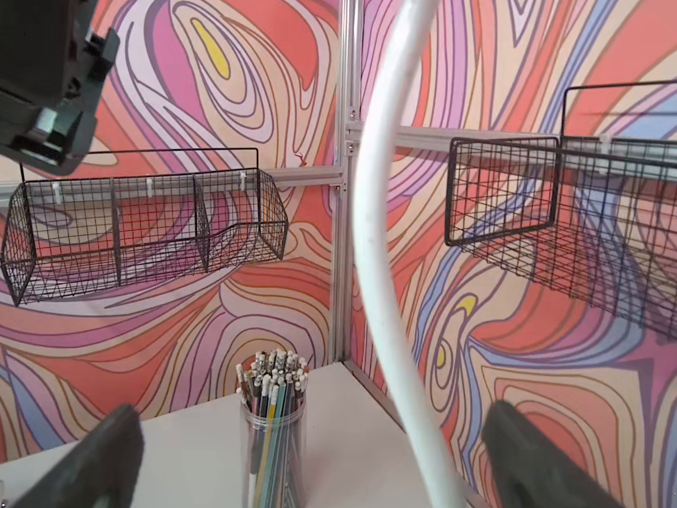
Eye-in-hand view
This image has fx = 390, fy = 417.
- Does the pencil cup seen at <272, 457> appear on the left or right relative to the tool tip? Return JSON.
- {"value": "left"}
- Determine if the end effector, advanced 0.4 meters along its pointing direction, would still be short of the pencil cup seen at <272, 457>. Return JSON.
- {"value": false}
